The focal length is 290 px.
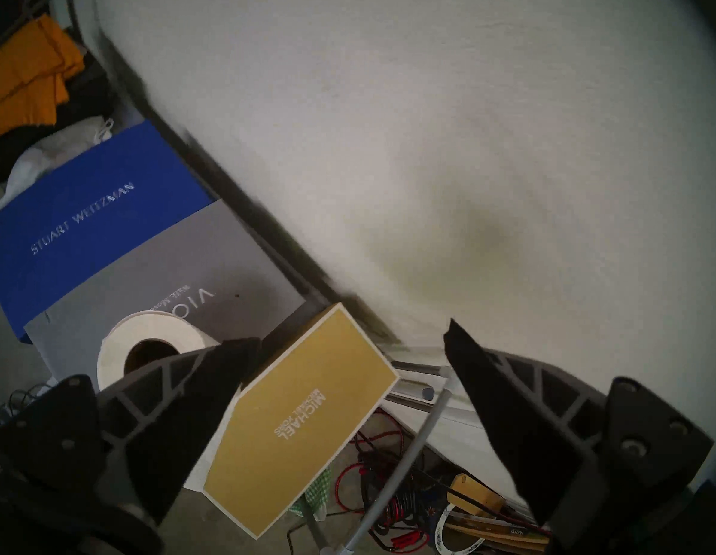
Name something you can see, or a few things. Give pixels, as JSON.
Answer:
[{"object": "roll", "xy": [111, 347]}]

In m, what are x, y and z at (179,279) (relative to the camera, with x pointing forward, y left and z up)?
(0.321, 0.207, -0.003)

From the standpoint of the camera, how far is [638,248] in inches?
6.28

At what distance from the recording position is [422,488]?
4.415 ft

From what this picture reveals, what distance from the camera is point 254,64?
24.6 centimetres

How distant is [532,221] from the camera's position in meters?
0.200

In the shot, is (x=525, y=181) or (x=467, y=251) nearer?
(x=525, y=181)

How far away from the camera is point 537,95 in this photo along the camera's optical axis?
0.461 feet

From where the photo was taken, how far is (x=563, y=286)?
22.2 cm

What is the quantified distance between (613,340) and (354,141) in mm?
284

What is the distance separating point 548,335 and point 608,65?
238 mm

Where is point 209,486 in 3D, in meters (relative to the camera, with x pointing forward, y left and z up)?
(0.289, 0.164, -0.234)

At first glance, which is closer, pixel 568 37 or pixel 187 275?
pixel 568 37

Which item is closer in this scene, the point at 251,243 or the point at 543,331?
the point at 543,331

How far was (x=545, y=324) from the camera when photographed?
26.6cm

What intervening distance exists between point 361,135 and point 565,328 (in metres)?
0.251

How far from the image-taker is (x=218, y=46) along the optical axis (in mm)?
254

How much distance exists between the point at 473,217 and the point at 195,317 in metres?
0.308
